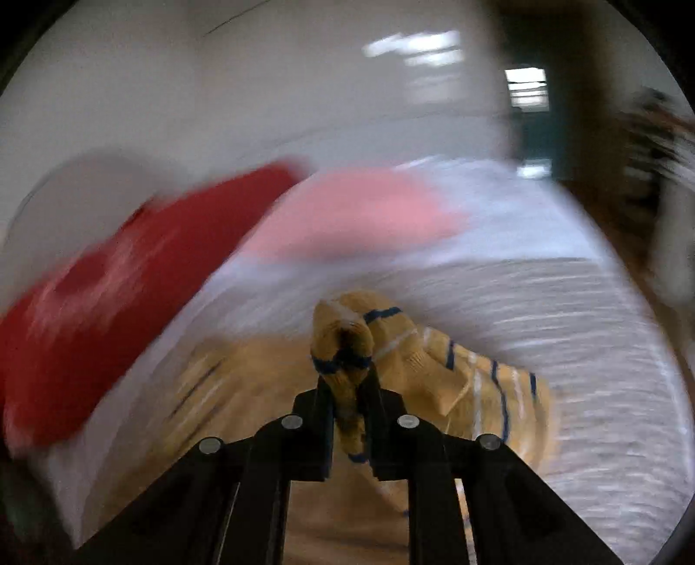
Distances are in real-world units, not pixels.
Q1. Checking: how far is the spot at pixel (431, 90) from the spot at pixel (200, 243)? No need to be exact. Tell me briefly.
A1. roughly 1.78 m

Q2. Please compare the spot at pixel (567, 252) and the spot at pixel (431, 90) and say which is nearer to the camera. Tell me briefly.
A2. The spot at pixel (567, 252) is closer to the camera.

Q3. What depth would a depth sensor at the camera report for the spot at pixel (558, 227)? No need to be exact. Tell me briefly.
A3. 0.42 m or so.

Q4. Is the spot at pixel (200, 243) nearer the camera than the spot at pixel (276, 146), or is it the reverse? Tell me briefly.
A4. The spot at pixel (200, 243) is nearer.

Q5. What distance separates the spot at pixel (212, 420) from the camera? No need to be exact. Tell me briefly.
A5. I'd say 0.27 m.

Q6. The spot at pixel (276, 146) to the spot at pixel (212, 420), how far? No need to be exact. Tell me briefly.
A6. Best guess: 2.08 m.

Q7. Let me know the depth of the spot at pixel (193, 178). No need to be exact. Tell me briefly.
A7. Roughly 1.49 m.

